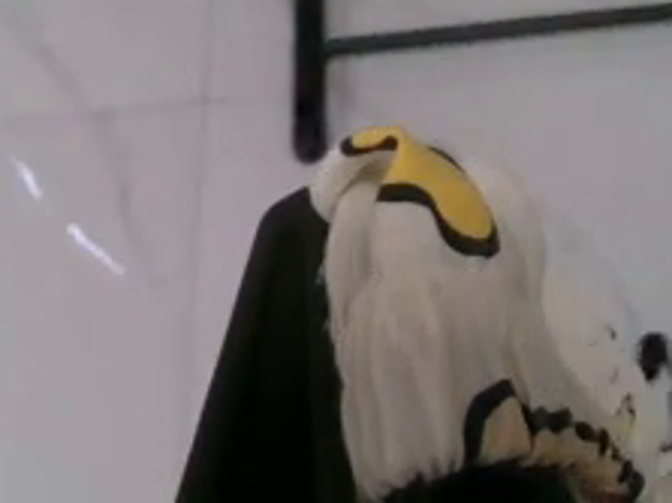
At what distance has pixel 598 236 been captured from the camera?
1.002 meters

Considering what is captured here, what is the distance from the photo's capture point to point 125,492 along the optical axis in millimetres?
943

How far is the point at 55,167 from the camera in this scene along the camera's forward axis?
1118 mm

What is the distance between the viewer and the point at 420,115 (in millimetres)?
1083

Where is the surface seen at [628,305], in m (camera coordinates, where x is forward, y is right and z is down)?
(0.968, 0.279, 0.052)

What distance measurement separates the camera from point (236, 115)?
3.650 feet

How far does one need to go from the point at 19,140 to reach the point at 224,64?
0.858 feet

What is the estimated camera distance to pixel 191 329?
101.0 centimetres

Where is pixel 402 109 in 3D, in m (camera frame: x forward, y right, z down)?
(1.085, 0.071, -0.156)

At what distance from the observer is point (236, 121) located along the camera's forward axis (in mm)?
1111

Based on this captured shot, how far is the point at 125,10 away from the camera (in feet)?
3.919

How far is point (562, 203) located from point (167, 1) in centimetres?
53.7

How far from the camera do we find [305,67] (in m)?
1.086

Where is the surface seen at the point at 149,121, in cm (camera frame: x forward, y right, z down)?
(112.7, -22.0, -15.1)
